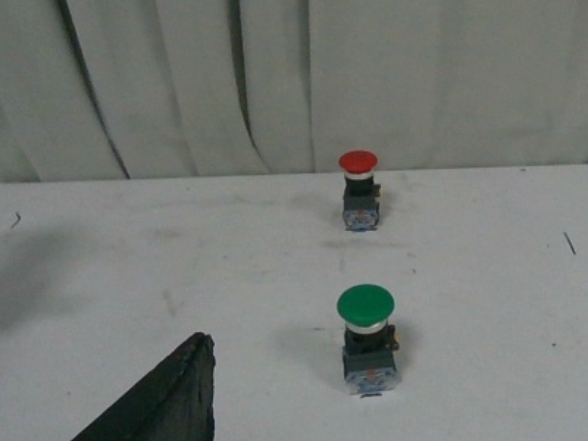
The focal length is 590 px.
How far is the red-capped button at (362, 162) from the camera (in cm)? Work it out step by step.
Actual size ≈ 3.7 cm
Edges: (338, 162), (377, 162)
Apparent size = 377 - 338 = 39 px
Depth = focal length × actual size / apparent size = 590 × 3.7 / 39 = 56.0 cm
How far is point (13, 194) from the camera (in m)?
0.689
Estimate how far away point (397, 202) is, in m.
0.650
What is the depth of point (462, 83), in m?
0.637
